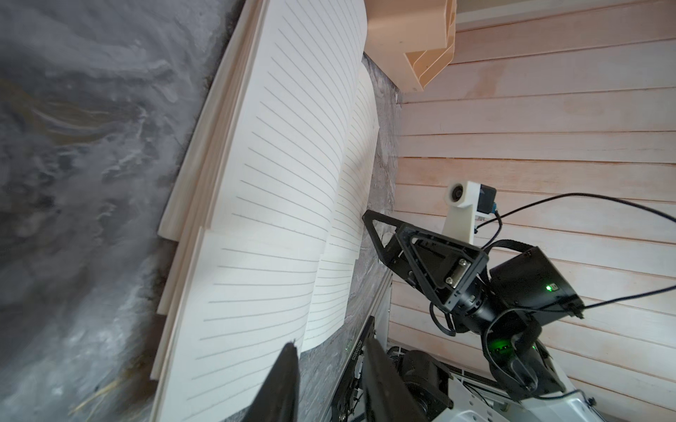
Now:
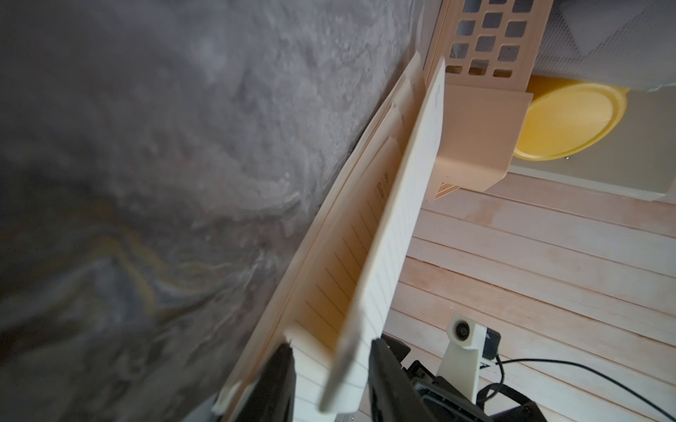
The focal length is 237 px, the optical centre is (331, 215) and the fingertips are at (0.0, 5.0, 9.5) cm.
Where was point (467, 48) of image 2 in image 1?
out of view
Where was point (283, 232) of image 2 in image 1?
[163, 97]
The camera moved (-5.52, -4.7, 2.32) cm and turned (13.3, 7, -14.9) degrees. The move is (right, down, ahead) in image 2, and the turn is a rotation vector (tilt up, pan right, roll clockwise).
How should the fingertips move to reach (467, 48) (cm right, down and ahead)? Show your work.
In image 1: out of view, so can't triangulate
Depth ~ 22.1 cm
Right of the camera ~ 12.7 cm
Down from the camera ~ -14.7 cm
From the fingertips = (right, down, depth) - fingertips = (12.7, -14.7, 22.1) - (0.0, 5.0, 9.5) = (12.7, -19.7, 12.6) cm
If I closed now, would that point be between the fingertips? no
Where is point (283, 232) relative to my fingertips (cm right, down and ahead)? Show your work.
In image 1: (163, 97)
Lens distortion: small
Corrected for the turn = (163, 97) rotated by (-13.3, -7, 14.9) degrees = (167, 111)
Shift in y = 111 - 232 = -121 px
Pixels from centre = 111 - 215 = -104 px
Depth = (focal length * move down - pixels from centre * move ahead) / shift = (237 * (-4.7) - (-104) * 2.32) / (-121) = (-1113.9 - (-241.28)) / (-121) = -872.62 / (-121) = 7.2 cm
Right of the camera = (x - centre x) * depth / focal length = (283 - 331) * 7.2 / 237 = -1.5 cm
Down from the camera = (y - centre y) * depth / focal length = (232 - 215) * 7.2 / 237 = 0.5 cm
From the fingertips = (right, down, depth) - fingertips = (-1.5, 0.5, 7.2) - (0.0, 5.0, 9.5) = (-1.5, -4.5, -2.3) cm
If I closed now, would that point be between the fingertips? no
